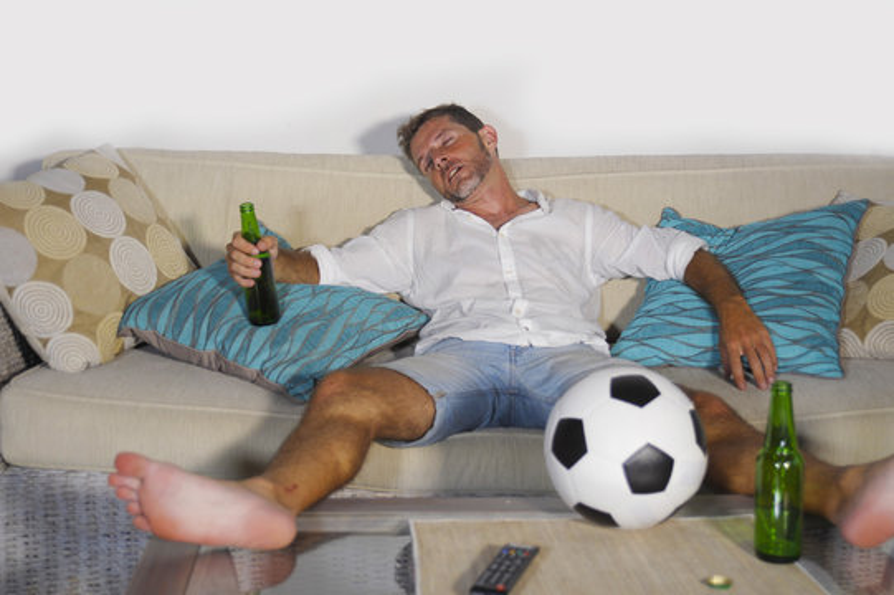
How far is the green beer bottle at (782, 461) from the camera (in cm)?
126.1
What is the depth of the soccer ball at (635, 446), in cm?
129.6
